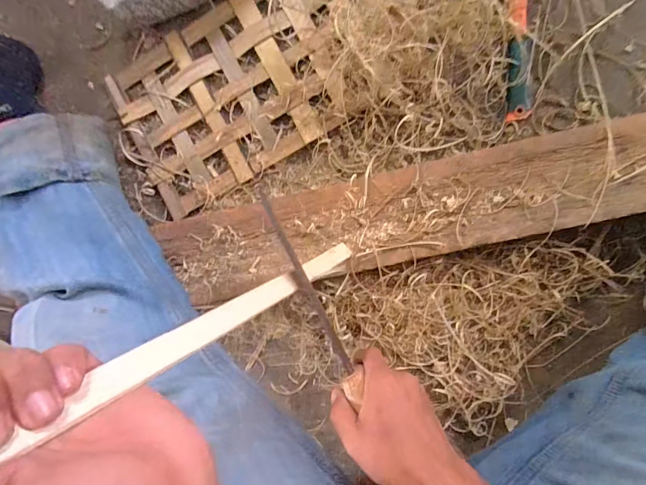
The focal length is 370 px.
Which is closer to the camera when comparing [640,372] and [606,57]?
[640,372]

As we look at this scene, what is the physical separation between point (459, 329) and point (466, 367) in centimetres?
5.8

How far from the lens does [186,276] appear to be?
19.16 inches

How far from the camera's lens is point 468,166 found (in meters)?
0.42

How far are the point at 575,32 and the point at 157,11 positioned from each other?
540 millimetres

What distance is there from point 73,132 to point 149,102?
0.10 metres

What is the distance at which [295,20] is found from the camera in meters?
0.49

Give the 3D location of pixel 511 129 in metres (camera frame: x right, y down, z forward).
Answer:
(0.242, -0.145, 0.444)

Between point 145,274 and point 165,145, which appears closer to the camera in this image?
point 145,274

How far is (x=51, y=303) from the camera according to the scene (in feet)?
1.27

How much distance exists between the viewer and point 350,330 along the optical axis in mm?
485

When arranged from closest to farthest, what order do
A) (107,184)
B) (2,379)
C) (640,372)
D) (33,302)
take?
(2,379), (640,372), (33,302), (107,184)

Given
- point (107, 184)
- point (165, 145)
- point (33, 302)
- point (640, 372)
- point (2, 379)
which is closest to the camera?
point (2, 379)

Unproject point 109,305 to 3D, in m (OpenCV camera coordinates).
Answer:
(-0.209, 0.062, 0.392)

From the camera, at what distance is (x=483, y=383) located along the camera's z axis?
0.46 meters

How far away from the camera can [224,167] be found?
0.53 m

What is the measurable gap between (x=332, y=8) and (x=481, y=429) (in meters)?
0.58

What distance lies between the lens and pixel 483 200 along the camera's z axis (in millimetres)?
412

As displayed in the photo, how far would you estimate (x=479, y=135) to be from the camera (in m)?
0.45

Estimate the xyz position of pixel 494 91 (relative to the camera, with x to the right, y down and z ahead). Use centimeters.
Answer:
(21.7, -19.0, 43.8)

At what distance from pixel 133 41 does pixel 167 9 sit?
71mm

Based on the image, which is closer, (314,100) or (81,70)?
(314,100)

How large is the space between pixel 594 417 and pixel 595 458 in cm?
3.8
